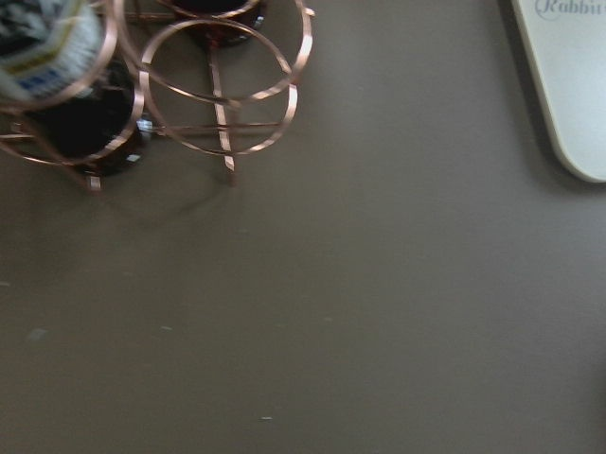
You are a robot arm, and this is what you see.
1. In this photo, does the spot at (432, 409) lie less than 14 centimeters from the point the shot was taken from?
No
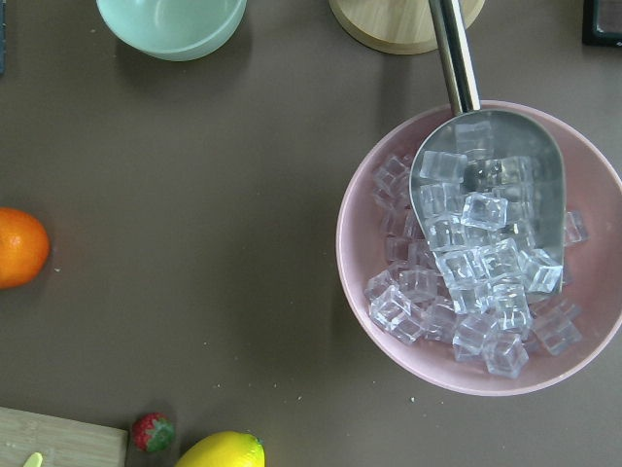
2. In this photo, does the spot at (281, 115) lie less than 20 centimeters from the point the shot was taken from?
No
